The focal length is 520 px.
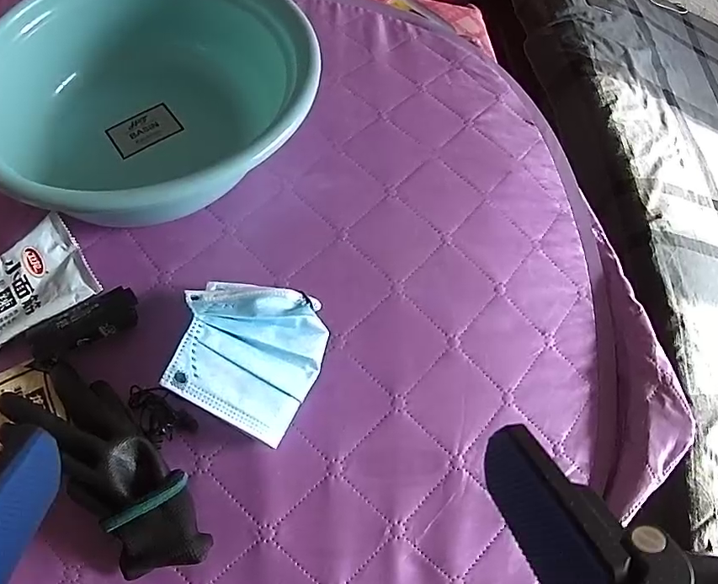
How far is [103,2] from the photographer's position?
363mm

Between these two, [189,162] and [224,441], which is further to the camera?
[189,162]

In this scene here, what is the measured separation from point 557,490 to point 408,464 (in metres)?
0.254

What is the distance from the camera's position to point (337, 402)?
1.105 feet

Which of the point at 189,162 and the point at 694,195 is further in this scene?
the point at 694,195

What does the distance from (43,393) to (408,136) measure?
1.179 ft

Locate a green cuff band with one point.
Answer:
[146,506]

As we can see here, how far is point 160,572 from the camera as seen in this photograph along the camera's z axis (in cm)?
27.0

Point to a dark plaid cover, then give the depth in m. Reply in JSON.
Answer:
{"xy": [707, 236], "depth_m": 0.843}

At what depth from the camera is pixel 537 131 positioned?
1.585ft

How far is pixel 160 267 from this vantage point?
0.352 meters

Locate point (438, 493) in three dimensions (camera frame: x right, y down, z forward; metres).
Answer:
(0.057, 0.133, 0.326)

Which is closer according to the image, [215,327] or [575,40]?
[215,327]

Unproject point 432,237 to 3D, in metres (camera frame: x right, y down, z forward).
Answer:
(0.058, -0.043, 0.405)

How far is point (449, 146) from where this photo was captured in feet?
1.471

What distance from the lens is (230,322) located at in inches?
11.73

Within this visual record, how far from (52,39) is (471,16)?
504mm

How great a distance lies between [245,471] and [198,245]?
6.53 inches

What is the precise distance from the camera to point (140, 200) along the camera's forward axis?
264 mm
